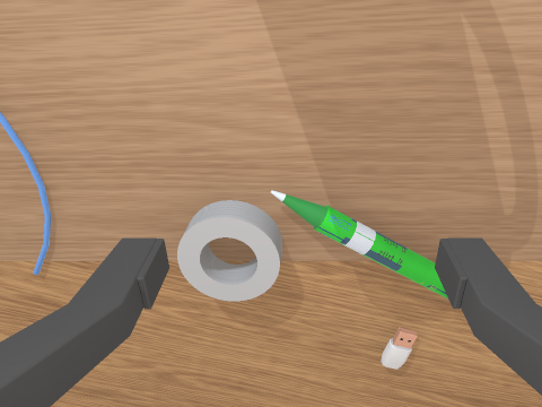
Of the two, the USB stick at pixel (x=399, y=348) and the marker at pixel (x=366, y=242), which one is farther back?
Options: the marker | the USB stick
Answer: the USB stick
Of the two, the point at (x=497, y=365) and the point at (x=289, y=176), which one is farther back?
Options: the point at (x=289, y=176) | the point at (x=497, y=365)
Answer: the point at (x=497, y=365)
Of the two, the point at (x=360, y=198) and the point at (x=338, y=310), which one is farther back?
Options: the point at (x=338, y=310) | the point at (x=360, y=198)
Answer: the point at (x=338, y=310)
What's the range from the camera to the point at (x=321, y=225)?
Options: 21.8 cm | 31.5 cm
Answer: 21.8 cm
The point at (x=290, y=122) — depth?
Options: 39.9 cm | 20.9 cm | 76.1 cm | 11.0 cm
Answer: 20.9 cm
